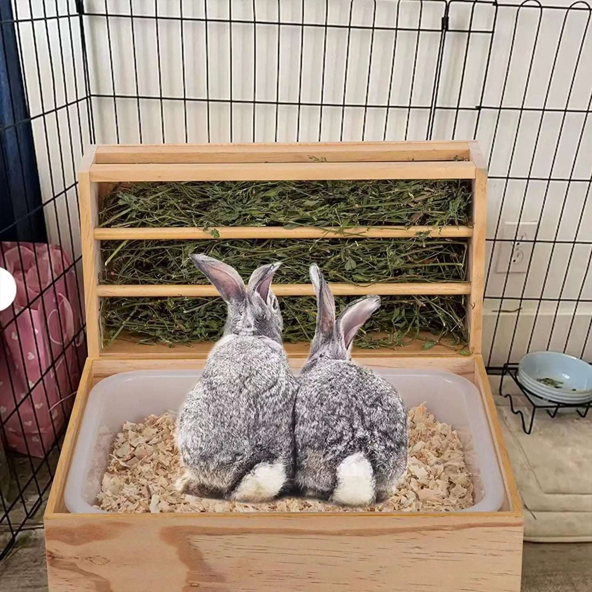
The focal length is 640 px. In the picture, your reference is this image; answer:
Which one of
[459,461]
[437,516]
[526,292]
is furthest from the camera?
[526,292]

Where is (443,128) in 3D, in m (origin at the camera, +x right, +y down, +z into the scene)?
(0.39, -0.44, 1.68)

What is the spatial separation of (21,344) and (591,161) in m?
1.52

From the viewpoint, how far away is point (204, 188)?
48.2 inches

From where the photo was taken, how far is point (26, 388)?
4.87 ft

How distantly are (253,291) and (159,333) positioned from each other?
0.27m

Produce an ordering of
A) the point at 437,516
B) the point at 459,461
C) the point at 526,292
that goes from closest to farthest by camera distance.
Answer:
the point at 437,516, the point at 459,461, the point at 526,292

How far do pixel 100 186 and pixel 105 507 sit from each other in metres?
0.60

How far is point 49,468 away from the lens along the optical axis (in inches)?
61.0

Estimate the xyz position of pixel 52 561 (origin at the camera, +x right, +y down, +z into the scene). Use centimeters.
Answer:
(-35, 38, 92)

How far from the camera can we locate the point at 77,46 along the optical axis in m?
1.60

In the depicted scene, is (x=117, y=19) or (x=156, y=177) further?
(x=117, y=19)

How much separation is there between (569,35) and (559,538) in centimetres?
121

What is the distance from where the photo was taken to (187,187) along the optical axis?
48.2 inches

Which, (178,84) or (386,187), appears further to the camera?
(178,84)

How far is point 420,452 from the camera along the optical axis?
1.12 metres

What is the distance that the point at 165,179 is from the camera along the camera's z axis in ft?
3.85

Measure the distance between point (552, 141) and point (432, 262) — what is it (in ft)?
2.31

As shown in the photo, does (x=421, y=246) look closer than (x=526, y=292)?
Yes

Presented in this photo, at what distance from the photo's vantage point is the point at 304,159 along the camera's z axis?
1.26m

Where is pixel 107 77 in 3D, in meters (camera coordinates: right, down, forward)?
(-0.48, -0.56, 1.63)

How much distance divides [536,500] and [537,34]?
3.74ft

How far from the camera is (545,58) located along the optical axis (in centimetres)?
162
